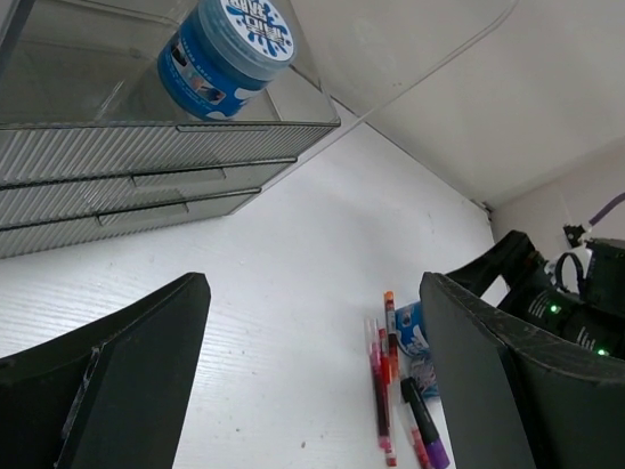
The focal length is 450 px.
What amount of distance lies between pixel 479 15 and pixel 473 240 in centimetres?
42.5

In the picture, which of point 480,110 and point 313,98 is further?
point 480,110

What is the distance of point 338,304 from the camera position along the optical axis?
0.506m

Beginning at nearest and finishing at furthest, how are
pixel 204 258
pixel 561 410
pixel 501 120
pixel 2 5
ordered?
pixel 561 410
pixel 2 5
pixel 204 258
pixel 501 120

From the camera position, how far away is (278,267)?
0.464m

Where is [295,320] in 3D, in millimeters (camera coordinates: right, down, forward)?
(-16, 86, 452)

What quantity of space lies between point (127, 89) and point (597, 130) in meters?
0.812

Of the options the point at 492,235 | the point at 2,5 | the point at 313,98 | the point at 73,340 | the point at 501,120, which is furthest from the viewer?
the point at 492,235

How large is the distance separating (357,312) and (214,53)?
0.344 metres

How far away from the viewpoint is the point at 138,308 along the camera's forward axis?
0.109 m

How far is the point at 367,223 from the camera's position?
2.037 feet

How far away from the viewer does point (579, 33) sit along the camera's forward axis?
2.066ft

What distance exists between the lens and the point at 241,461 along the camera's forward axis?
0.350 metres

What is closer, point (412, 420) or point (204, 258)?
point (204, 258)

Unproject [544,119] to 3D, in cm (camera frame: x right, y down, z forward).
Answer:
(41.7, -20.7, 77.9)

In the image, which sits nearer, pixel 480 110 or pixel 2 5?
pixel 2 5

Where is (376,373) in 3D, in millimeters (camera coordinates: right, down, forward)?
(73, 157, 502)

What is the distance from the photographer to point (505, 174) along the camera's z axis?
0.910 metres

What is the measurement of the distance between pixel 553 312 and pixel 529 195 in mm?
663

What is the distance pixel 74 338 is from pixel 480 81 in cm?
73.7

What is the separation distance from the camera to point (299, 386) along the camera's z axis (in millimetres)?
420

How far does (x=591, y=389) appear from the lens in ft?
0.172

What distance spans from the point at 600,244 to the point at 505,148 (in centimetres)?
51.0
